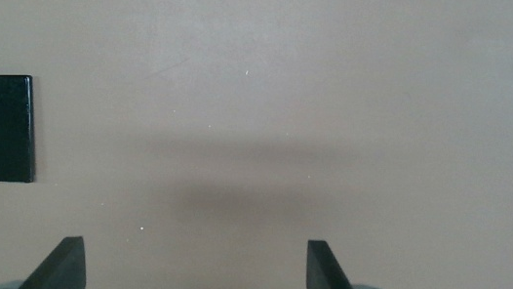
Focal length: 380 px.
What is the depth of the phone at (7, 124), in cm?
55.2
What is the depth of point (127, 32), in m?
0.537
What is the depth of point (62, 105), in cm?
54.7
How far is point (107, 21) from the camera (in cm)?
53.6
